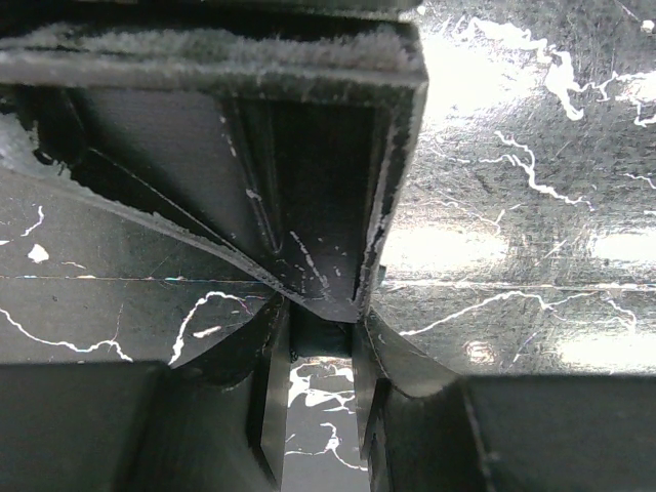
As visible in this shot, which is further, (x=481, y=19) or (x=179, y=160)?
(x=481, y=19)

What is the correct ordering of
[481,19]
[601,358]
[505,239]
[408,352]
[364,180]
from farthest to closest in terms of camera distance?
[601,358] → [505,239] → [481,19] → [408,352] → [364,180]

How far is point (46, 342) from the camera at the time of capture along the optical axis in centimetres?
15.3

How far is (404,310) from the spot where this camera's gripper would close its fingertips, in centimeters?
3.3

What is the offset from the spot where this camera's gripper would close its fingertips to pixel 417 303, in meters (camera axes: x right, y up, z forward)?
(0.037, -0.002, 0.008)

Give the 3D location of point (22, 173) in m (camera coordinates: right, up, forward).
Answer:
(-0.051, 0.013, 0.066)

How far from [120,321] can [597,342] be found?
0.642 ft

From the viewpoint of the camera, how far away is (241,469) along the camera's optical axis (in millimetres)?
66

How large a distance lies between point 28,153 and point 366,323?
83mm

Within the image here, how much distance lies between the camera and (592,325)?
0.166m

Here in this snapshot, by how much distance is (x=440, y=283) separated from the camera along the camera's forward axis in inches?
6.09

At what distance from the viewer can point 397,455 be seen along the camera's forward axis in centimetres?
6.2

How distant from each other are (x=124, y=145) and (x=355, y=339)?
3.57 inches

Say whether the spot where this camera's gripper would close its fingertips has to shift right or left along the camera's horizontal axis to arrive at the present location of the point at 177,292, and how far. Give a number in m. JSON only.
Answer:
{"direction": "left", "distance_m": 0.055}

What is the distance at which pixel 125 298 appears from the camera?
148mm

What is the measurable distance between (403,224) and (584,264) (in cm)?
7.6

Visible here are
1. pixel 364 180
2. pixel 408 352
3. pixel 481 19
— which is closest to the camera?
pixel 364 180

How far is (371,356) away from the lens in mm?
88

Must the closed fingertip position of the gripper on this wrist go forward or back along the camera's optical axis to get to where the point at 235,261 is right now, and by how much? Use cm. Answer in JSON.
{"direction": "back", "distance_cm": 5.6}

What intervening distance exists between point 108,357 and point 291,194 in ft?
0.428

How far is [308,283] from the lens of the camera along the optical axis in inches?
3.80

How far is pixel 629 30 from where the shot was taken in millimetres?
127

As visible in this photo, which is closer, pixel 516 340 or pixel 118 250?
pixel 118 250

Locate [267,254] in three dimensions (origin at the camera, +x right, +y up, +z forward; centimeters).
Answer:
(-1.4, -0.1, 8.8)

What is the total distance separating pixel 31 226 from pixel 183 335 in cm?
6.5

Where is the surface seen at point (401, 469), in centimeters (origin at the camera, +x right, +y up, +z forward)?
(1.2, -3.7, 6.6)

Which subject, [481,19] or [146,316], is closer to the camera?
[481,19]
